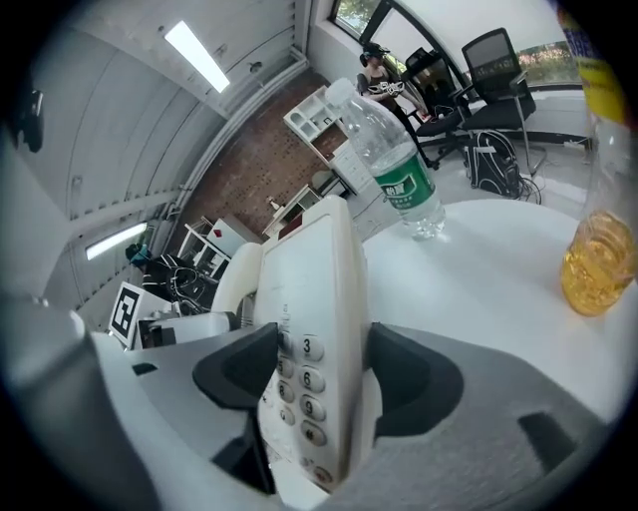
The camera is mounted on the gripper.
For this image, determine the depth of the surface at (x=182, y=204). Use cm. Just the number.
252.6

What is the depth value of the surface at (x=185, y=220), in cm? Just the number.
285.3

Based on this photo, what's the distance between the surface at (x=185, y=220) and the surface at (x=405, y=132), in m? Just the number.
4.313

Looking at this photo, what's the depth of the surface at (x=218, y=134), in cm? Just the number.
196.3

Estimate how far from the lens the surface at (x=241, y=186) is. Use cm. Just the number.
279.4

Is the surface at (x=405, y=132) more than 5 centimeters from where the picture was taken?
Yes

